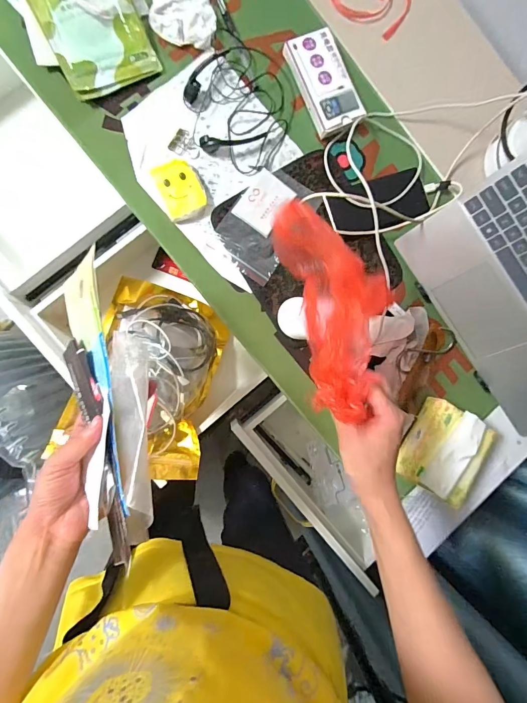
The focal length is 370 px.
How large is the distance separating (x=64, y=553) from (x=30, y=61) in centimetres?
60.3

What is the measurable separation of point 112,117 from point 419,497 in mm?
691

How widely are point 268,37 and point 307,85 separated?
0.099 m

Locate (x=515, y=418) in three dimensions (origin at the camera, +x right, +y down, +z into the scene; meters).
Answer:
(0.383, 0.102, 0.565)

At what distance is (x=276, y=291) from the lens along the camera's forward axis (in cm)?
52.8

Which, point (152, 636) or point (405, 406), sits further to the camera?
point (405, 406)

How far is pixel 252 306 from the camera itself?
0.528m

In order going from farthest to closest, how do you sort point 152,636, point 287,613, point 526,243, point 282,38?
point 282,38
point 526,243
point 287,613
point 152,636

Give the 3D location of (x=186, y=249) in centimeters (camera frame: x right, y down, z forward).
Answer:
(-10.6, -14.2, 51.7)

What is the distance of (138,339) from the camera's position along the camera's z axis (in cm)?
55.6

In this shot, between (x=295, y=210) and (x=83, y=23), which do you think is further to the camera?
(x=83, y=23)

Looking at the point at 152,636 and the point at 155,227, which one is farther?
the point at 155,227

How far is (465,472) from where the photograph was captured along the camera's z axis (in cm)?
49.4

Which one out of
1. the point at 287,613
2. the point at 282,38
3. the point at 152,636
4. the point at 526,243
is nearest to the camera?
the point at 152,636

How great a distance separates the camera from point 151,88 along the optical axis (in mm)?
516

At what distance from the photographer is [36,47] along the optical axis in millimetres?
479

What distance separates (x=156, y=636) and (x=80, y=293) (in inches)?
11.83

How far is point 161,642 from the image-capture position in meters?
0.260

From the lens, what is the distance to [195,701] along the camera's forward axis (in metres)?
0.212

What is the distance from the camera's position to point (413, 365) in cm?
54.9

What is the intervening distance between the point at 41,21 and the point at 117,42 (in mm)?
90

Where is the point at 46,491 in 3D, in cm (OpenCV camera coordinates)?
(-18.7, 12.1, 32.0)

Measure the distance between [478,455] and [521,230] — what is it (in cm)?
29.3
